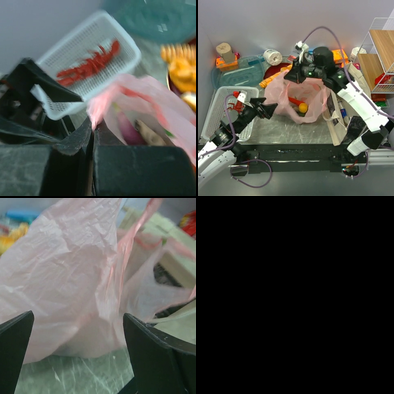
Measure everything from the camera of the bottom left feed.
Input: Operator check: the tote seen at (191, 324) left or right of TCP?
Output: right
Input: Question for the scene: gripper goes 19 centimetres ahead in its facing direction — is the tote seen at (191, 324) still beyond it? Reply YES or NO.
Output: NO
